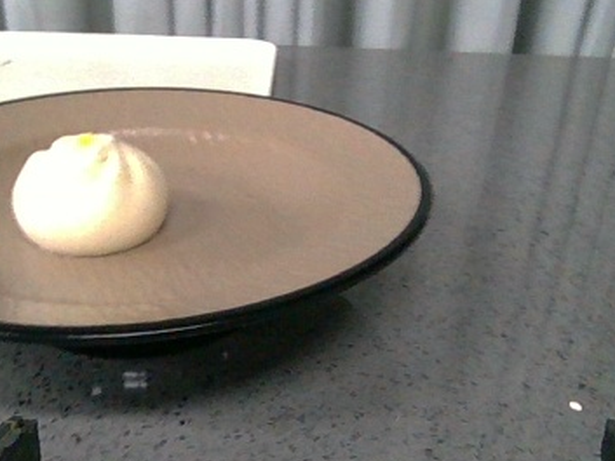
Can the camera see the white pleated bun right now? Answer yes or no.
Yes.

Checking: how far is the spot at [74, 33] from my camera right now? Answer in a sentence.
The camera's distance to the spot at [74, 33] comes out to 65.2 cm.

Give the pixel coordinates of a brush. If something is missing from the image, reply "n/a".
n/a

